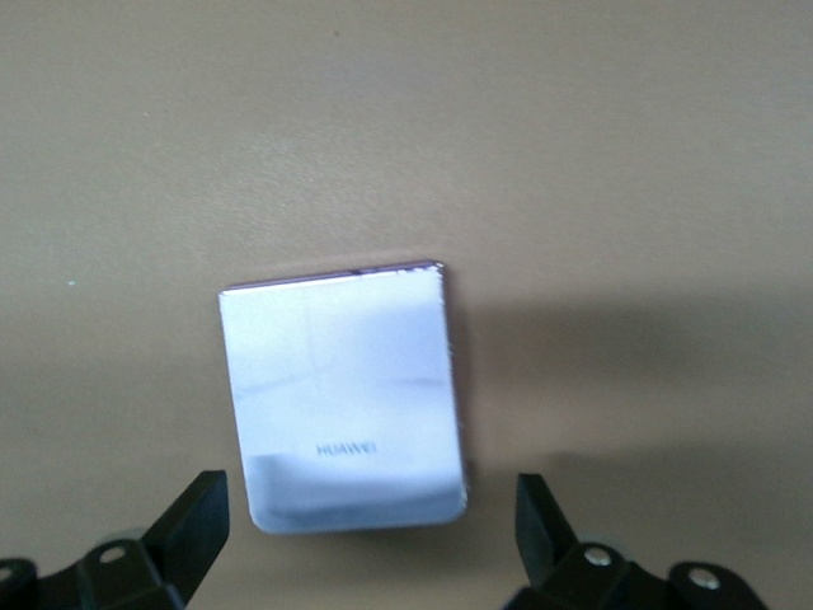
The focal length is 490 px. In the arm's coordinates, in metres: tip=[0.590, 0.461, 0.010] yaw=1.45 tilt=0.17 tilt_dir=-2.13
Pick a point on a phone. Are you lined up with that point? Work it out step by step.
Phone: pixel (344, 395)
Where the gripper would land: (377, 486)
Gap right in the picture ≈ -0.009 m
Gap up in the picture ≈ 0.031 m
Picture right, in the arm's axes = (cos(yaw), sin(yaw)) = (cos(1.45), sin(1.45)) = (0.121, 0.993)
Picture up, in the arm's axes = (-sin(yaw), cos(yaw)) = (-0.993, 0.121)
Move = gap right × picture right + gap up × picture up = -0.009 × (0.121, 0.993) + 0.031 × (-0.993, 0.121) = (-0.032, -0.005) m
New position = tip + move = (0.590, 0.461) + (-0.032, -0.005) = (0.558, 0.456) m
Length of the move = √((-0.032)² + (-0.005)²) = 0.032 m
Lined up (within 0.02 m)? 0.032 ≥ 0.02, so no
